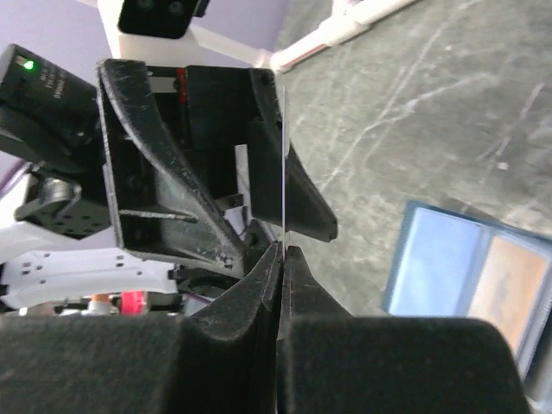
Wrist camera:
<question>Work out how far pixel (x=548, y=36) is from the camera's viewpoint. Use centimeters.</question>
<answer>25.1 cm</answer>
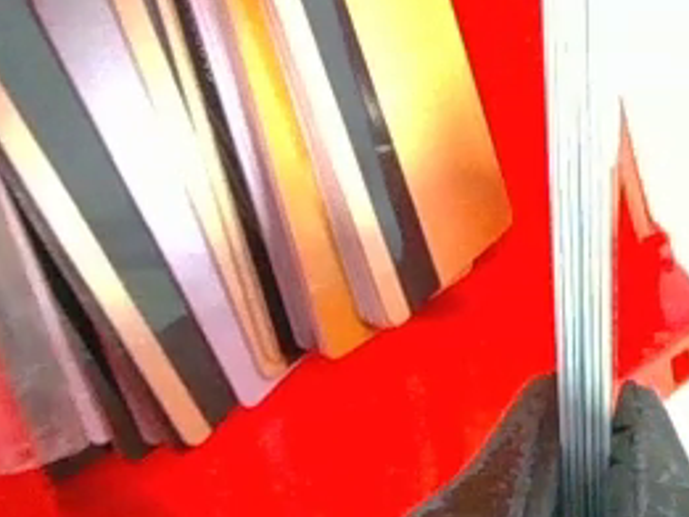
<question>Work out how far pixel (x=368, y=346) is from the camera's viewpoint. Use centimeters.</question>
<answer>24.7 cm</answer>
